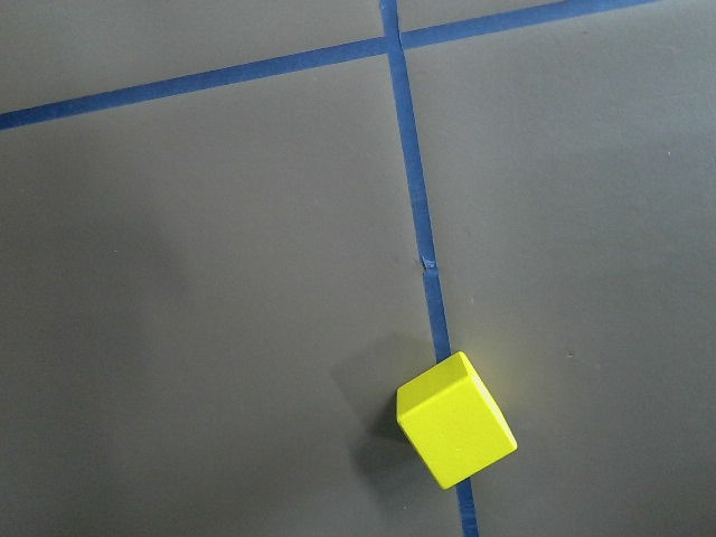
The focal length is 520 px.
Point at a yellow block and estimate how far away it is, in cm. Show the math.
Pixel: (451, 418)
Endpoints: (423, 374), (481, 468)
Apparent span = √((481 − 423)² + (468 − 374)²) = 110 px
True span ≈ 6.2 cm
Depth = focal length × true span / apparent span = 520 × 6.2 / 110 = 29.3 cm
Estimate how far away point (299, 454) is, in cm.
33.9
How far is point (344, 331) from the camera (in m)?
0.327
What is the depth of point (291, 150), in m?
0.316
